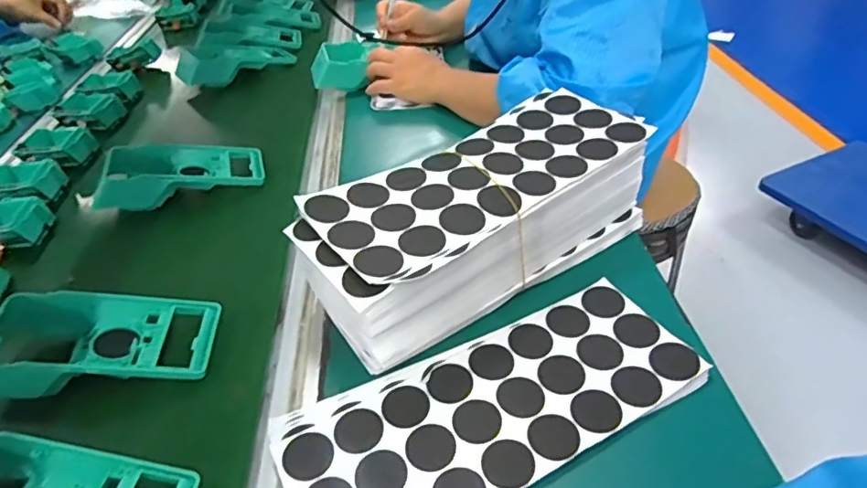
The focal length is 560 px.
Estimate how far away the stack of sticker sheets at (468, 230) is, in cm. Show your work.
Endpoints: (317, 298), (651, 127)
Real span ≈ 33.1 cm
Apparent span = √((651 - 317)² + (298 - 127)²) = 375 px
Distance = focal length · real span / apparent span = 560 · 33.1 / 375 = 49.4 cm
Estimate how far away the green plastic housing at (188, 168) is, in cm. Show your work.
Endpoints: (99, 178), (265, 177)
Real span ≈ 19.8 cm
Apparent span = √((265 - 99)² + (178 - 177)²) = 166 px
Distance = focal length · real span / apparent span = 560 · 19.8 / 166 = 66.8 cm
